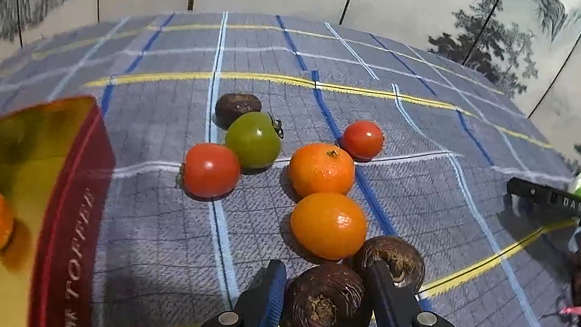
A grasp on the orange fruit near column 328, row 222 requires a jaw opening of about 4 cm.
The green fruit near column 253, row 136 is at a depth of 15 cm.
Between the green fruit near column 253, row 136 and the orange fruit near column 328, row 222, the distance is 7 cm.
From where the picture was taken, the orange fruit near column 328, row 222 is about 13 cm away.
